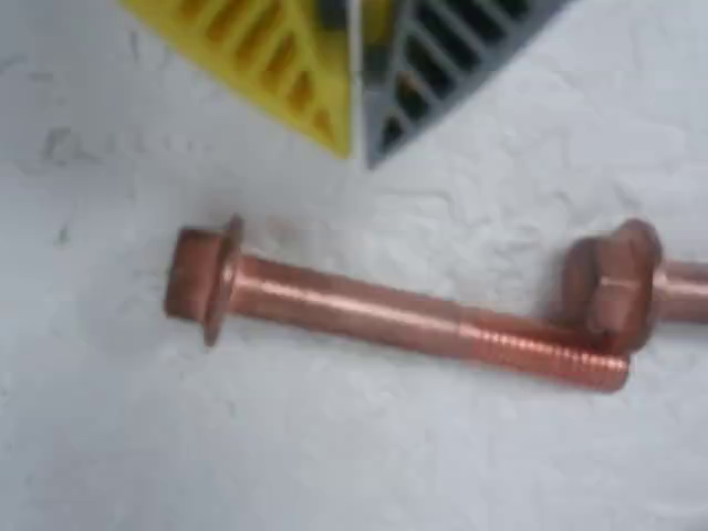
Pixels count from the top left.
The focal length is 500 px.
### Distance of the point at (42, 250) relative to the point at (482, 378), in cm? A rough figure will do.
14

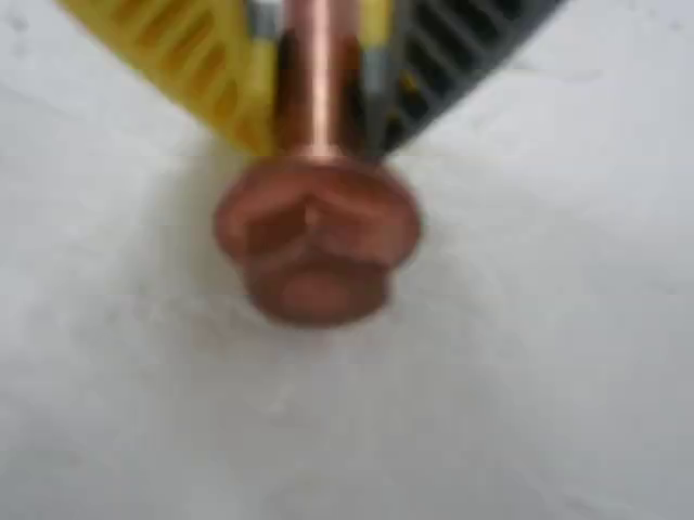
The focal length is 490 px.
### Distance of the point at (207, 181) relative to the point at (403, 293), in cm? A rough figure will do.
5

